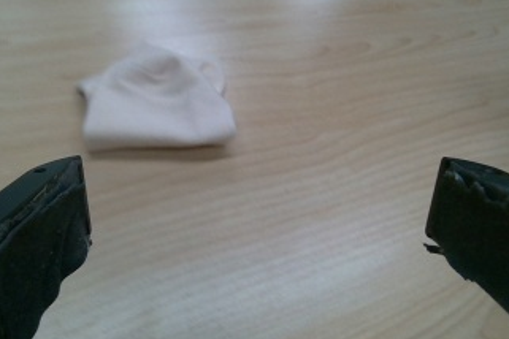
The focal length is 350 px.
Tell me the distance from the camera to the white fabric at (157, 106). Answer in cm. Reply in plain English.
Looks like 20.4 centimeters.
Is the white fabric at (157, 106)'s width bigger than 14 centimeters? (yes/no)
No.
